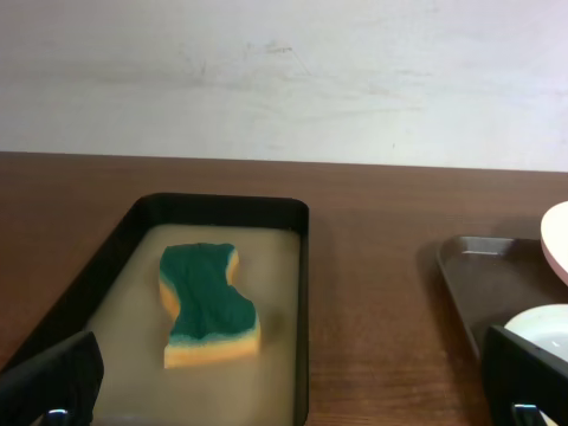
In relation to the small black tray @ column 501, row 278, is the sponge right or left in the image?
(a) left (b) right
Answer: a
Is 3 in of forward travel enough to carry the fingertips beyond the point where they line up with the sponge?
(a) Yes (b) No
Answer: b
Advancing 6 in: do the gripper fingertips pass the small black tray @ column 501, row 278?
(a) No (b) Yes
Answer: a
